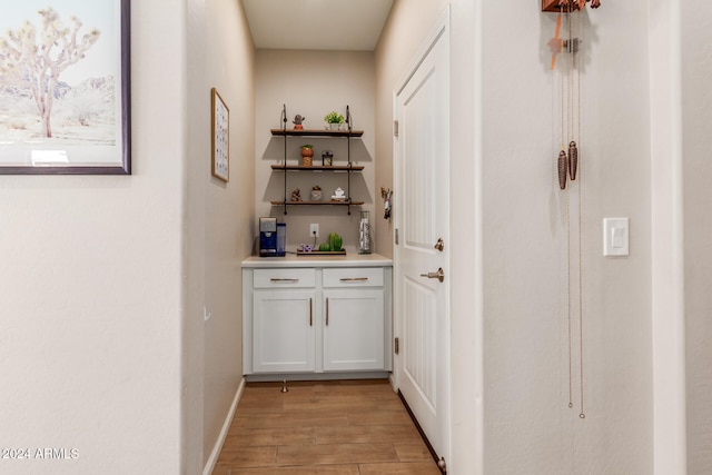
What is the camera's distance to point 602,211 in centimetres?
137

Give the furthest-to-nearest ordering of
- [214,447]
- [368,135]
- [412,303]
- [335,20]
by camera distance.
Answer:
1. [368,135]
2. [335,20]
3. [412,303]
4. [214,447]

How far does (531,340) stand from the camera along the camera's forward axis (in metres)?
1.37

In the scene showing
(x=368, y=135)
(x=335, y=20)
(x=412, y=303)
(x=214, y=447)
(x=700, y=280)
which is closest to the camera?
(x=700, y=280)

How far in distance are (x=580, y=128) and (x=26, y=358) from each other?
1.92 meters

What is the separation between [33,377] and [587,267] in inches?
71.2

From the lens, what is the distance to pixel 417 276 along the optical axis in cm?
232

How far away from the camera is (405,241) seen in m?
2.61

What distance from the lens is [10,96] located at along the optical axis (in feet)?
4.25

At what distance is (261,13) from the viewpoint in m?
2.98

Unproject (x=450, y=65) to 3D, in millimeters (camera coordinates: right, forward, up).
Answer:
(384, 1712, 705)

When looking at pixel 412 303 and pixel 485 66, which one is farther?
pixel 412 303

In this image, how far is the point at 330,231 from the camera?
3.68 m

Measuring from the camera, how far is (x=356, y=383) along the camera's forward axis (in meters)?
3.03

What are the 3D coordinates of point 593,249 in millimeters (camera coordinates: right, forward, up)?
(778, 1373, -40)

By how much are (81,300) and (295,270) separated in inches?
66.0

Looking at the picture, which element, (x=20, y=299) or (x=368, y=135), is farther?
(x=368, y=135)

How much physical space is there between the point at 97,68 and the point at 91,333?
0.84 metres

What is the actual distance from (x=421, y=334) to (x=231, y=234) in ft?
4.11

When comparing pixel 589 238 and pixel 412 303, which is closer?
pixel 589 238

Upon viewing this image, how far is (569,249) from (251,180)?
8.48 feet

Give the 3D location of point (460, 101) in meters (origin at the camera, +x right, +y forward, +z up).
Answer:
(0.39, 1.58, 0.51)

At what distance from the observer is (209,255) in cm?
192
